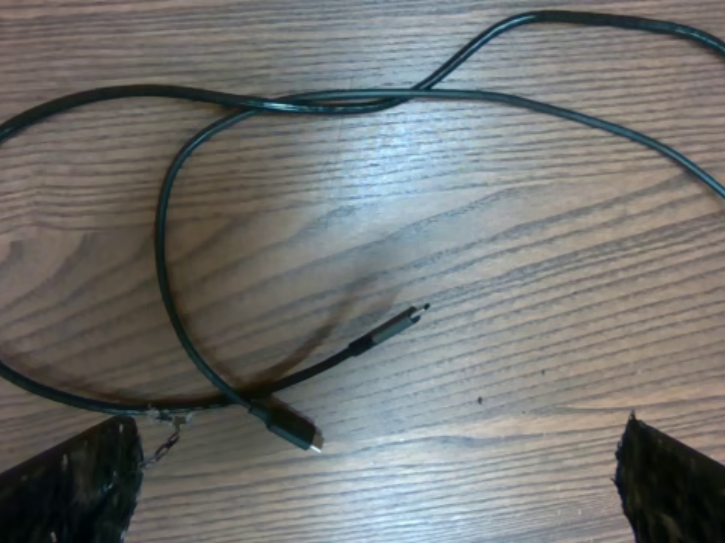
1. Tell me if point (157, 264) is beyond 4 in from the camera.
yes
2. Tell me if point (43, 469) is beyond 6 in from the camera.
no
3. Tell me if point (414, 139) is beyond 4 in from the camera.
yes
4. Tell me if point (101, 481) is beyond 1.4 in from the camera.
yes
